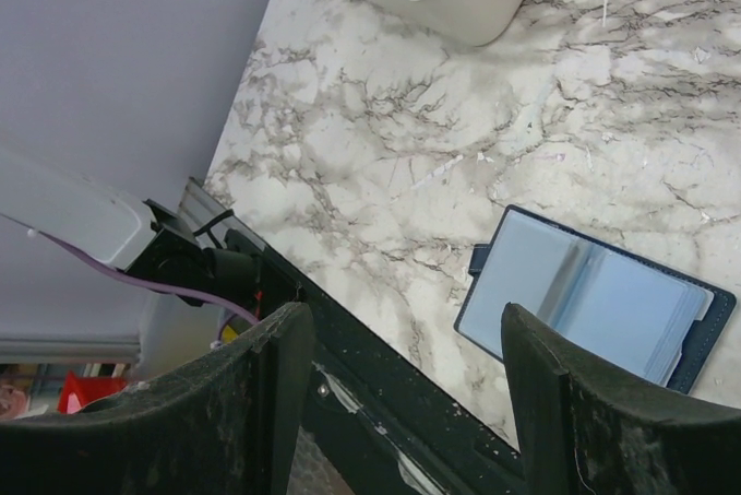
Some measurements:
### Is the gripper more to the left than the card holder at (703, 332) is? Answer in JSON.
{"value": true}

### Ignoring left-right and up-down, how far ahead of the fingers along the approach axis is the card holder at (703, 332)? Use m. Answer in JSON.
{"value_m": 0.047}

